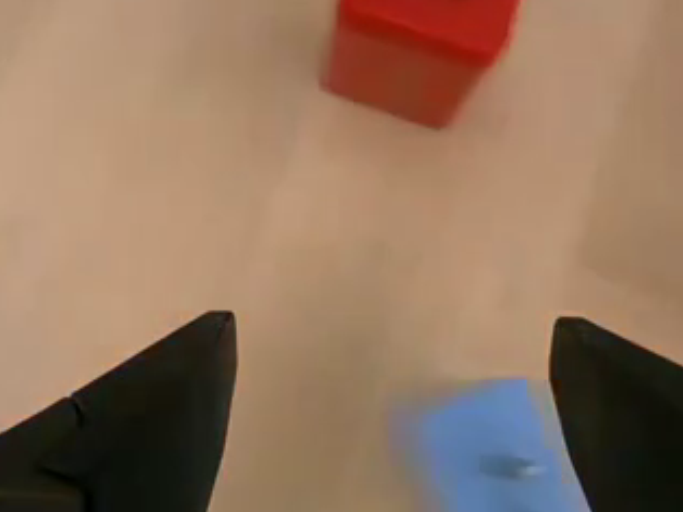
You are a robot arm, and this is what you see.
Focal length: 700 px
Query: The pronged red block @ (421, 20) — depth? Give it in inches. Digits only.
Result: 6.8
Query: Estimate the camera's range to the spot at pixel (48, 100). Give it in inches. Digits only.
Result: 8.4
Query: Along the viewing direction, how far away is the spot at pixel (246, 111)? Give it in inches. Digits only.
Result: 8.7
